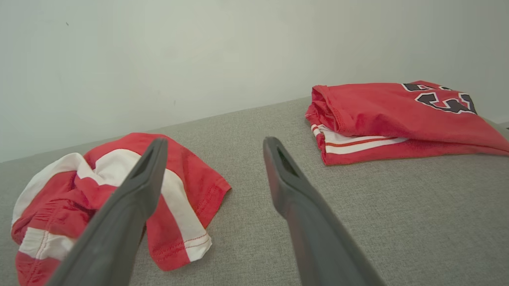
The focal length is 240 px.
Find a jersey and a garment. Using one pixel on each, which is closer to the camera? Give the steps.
Jersey: at (400, 120), depth ≈ 26.8 cm
Garment: at (93, 192), depth ≈ 20.4 cm
Comparison: 20.4 < 26.8
Closer: garment
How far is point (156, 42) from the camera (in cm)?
57.2
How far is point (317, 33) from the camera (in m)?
0.56
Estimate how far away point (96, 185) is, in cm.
21.1
